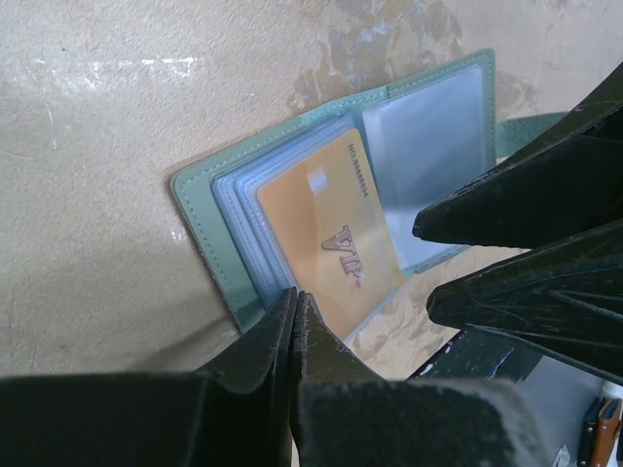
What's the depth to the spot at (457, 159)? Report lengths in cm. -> 18.5cm
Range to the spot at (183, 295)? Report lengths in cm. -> 13.7cm
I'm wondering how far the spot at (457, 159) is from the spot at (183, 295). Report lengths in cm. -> 13.9cm
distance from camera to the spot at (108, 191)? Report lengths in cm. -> 11.5cm
